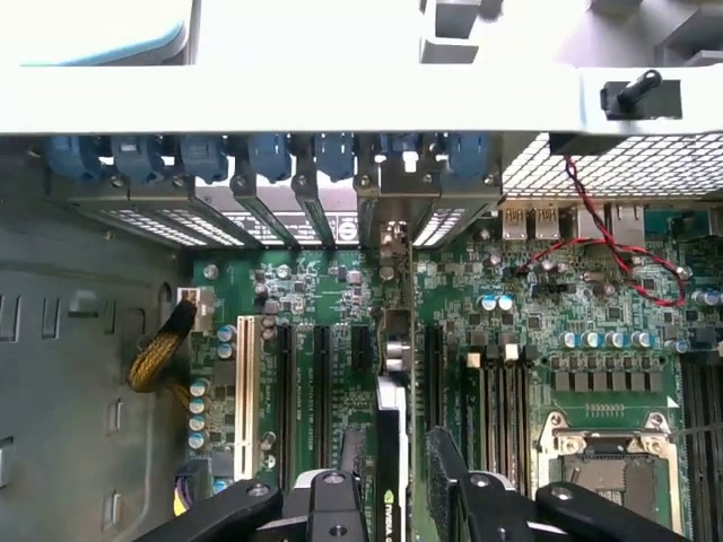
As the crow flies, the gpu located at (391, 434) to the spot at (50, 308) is 132 millimeters.
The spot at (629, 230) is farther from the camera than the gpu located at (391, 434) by 49 millimeters.
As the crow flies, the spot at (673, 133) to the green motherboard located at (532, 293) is 154 millimeters.
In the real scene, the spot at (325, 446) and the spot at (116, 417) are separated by 106 millimeters, point to point.
